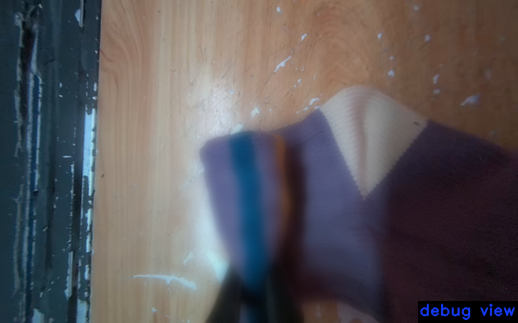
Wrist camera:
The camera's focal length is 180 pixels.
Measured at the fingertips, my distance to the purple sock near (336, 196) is 5.5 cm.
